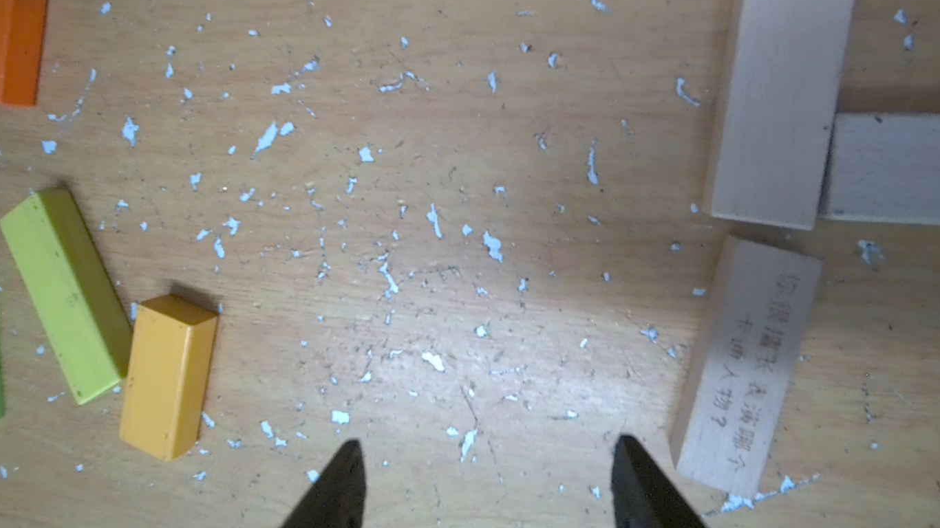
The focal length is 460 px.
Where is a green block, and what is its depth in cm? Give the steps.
Pixel: (45, 231)
Opposite edges: (30, 196), (113, 386)
Apparent size = sqrt((113 - 30)**2 + (386 - 196)**2) = 207 px
Real size ~ 8.9 cm
Depth = focal length * real size / apparent size = 460 * 8.9 / 207 = 19.8 cm
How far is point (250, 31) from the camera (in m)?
0.19
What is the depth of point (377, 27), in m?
0.18
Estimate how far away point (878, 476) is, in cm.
14.8
